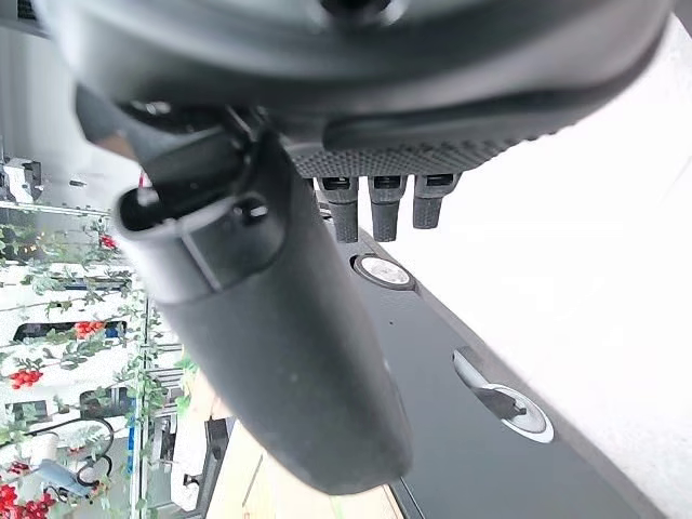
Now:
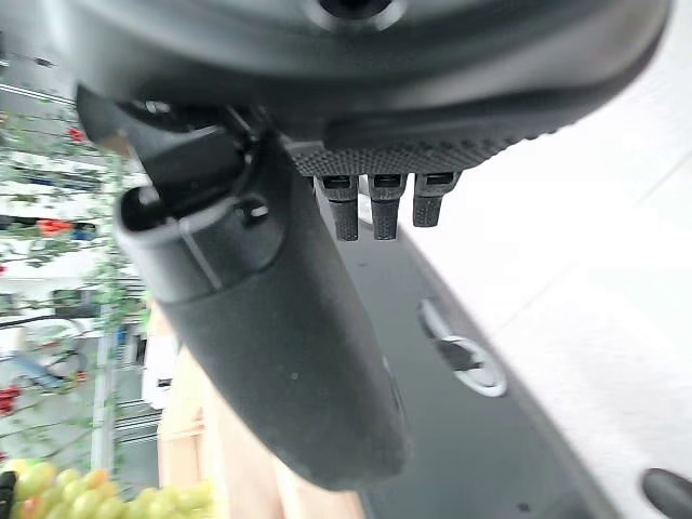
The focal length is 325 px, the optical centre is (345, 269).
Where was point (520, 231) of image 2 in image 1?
[532, 274]
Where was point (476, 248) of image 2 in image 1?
[494, 294]
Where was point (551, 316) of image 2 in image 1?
[582, 350]
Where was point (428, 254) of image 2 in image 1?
[449, 306]
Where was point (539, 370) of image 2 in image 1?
[584, 408]
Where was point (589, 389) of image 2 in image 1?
[639, 420]
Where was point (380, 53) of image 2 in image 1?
on the gripper
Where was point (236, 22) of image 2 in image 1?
on the gripper
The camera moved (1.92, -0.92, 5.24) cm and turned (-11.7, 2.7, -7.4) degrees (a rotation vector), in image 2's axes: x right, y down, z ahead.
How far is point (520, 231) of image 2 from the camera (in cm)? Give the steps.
In image 1: (532, 274)
Lens distortion: small
With the camera's turn undone = (532, 274) rotated by (11.7, -2.7, 7.4) degrees = (516, 231)
Parallax in x = 516 - 520 = -4 px, too small to triangulate
Estimated depth ≈ 60.9 cm
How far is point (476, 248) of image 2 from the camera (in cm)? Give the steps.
In image 1: (494, 294)
Lens distortion: small
With the camera's turn undone = (494, 294) rotated by (11.7, -2.7, 7.4) degrees = (476, 245)
Parallax in y = 245 - 248 = -3 px, too small to triangulate
Estimated depth ≈ 67.9 cm
